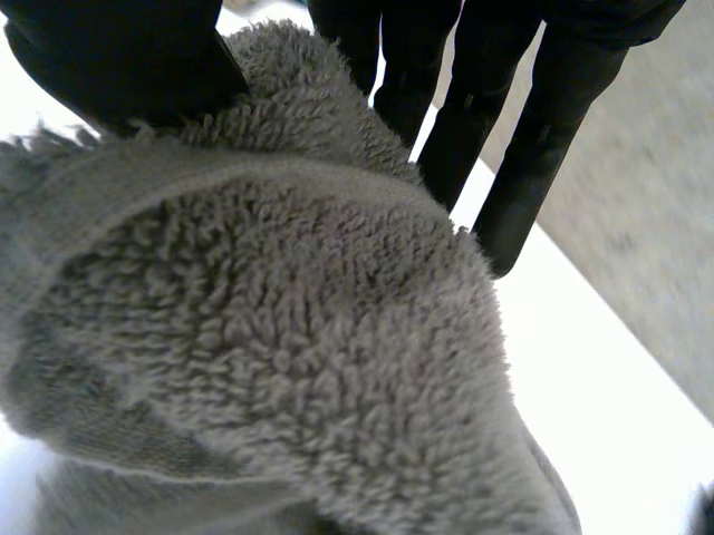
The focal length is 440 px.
The surface at [616, 129] from the surface at [542, 175], distance?
Around 59.3 cm, point to point.
Please determine how far apart the surface at [623, 155] and the surface at [685, 304] are.
The distance is about 21.5 cm.
Calculate the distance from the surface at [694, 456] to the surface at [683, 206].
Somewhere around 30.1 cm.
What distance is the surface at [685, 304] from the camera at?
Somewhere near 57.1 cm.
Is the separation between the surface at [562, 417] and the camera under 20 cm?
No.
Where along the depth axis is the surface at [623, 155], counting from the camera?
The surface at [623, 155] sits about 59.6 cm away.
